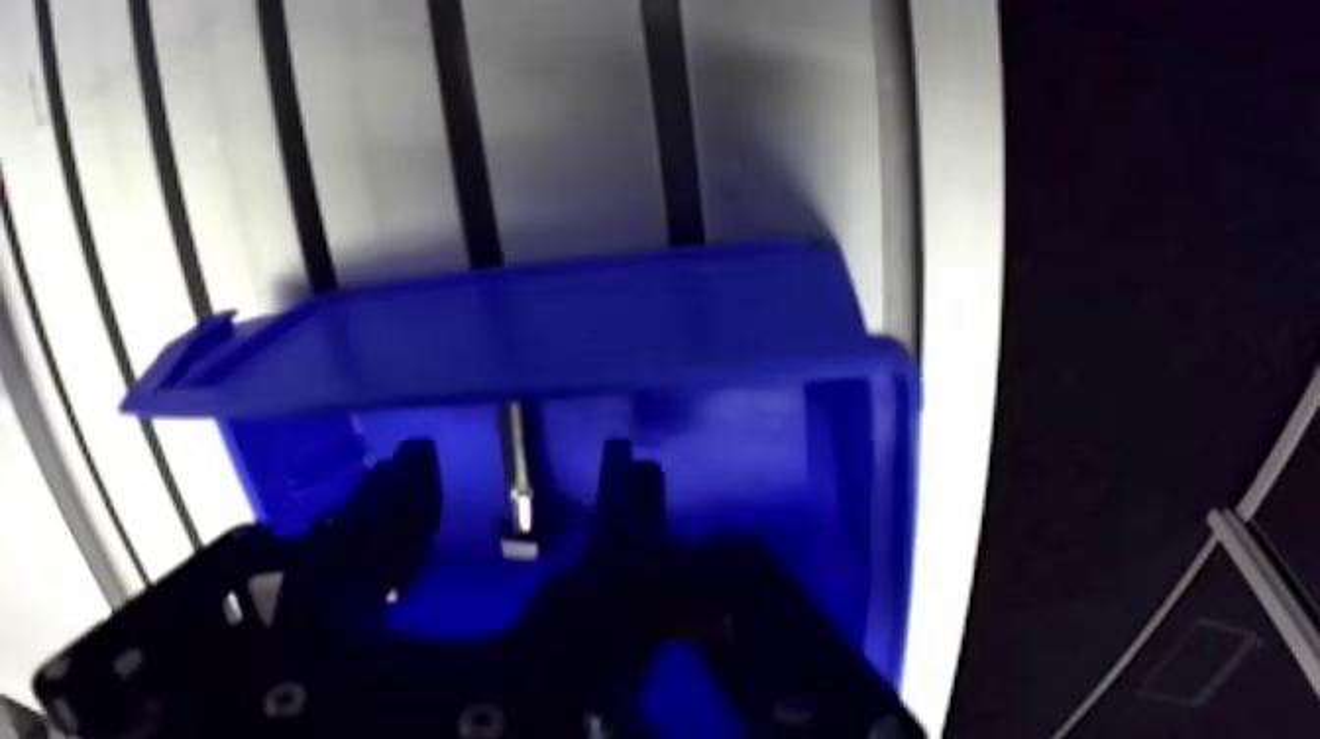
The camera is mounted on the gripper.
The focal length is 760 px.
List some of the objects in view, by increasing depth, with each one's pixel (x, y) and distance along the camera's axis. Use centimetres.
- blue plastic bin: [757, 382], 10.7 cm
- silver metal bolt: [519, 472], 19.3 cm

